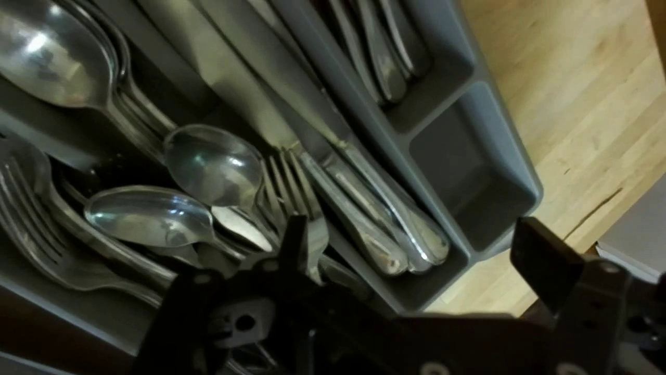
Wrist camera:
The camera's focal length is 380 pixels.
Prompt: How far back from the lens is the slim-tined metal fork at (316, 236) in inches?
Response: 8.5 inches

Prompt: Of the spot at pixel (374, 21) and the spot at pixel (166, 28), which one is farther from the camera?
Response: the spot at pixel (374, 21)

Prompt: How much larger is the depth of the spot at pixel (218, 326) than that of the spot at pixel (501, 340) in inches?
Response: 0.8 inches

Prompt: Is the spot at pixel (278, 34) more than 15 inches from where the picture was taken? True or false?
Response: false

